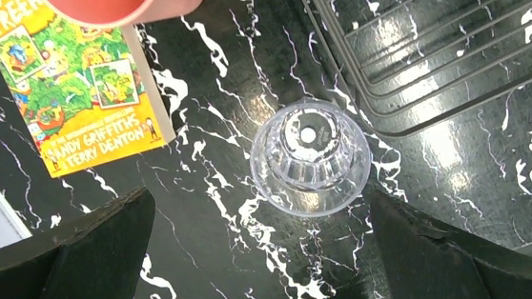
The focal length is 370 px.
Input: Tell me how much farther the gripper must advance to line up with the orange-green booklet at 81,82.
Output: Approximately 177 millimeters.
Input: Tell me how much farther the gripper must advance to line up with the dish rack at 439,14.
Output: Approximately 200 millimeters.
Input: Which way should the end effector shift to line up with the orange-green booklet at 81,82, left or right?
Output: Left.
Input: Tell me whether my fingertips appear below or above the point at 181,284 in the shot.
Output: Above.
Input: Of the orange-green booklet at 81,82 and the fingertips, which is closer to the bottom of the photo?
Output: The fingertips.
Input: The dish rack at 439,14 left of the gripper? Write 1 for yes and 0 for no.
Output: 0
